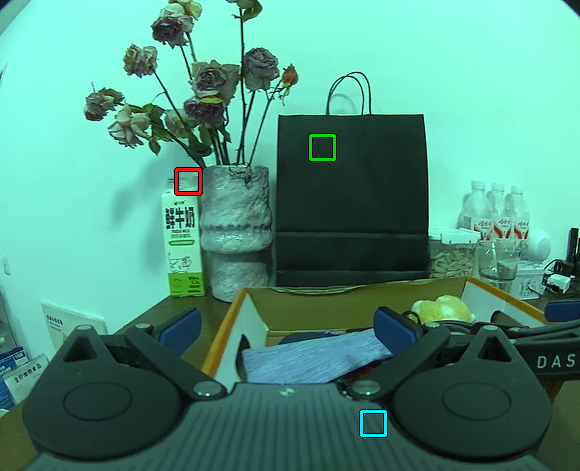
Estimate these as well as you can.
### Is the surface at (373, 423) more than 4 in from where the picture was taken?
no

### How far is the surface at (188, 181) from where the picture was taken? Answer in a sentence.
Relative to the camera, the surface at (188, 181) sits at a depth of 19.9 in.

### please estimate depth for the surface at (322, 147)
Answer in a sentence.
Looking through the camera, the surface at (322, 147) is about 16.9 in away.

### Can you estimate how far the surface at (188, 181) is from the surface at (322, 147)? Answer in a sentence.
The segment joining the surface at (322, 147) and the surface at (188, 181) has a length of 10.6 in.

